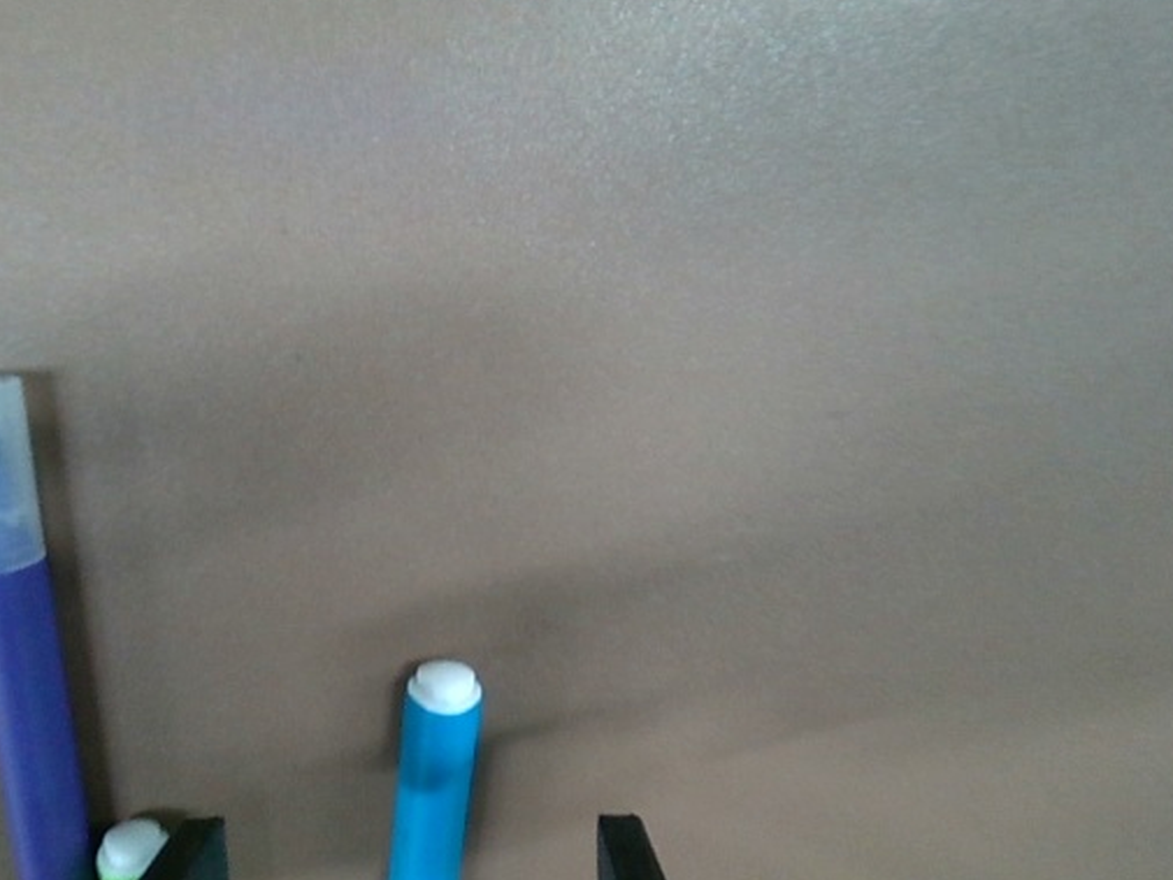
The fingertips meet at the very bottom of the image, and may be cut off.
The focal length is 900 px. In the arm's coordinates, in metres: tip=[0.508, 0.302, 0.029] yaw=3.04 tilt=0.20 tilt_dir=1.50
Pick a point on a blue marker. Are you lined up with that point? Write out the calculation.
Blue marker: pixel (442, 707)
Spot straight below the gripper: (415, 777)
Offset right in the picture ≈ 0.006 m
Offset up in the picture ≈ 0.016 m
Picture right, in the arm's axes = (cos(yaw), sin(yaw)) = (cos(3.04), sin(3.04)) = (-0.995, 0.101)
Picture up, in the arm's axes = (-sin(yaw), cos(yaw)) = (-0.101, -0.995)
Move = offset right * picture right + offset up * picture up = 0.006 * (-0.995, 0.101) + 0.016 * (-0.101, -0.995) = (-0.008, -0.015) m
Target = tip + move = (0.508, 0.302) + (-0.008, -0.015) = (0.500, 0.287) m
Distance to move = sqrt((-0.008)^2 + (-0.015)^2) = 0.017 m
Lined up (within 0.02 m)? 0.017 < 0.02, so yes
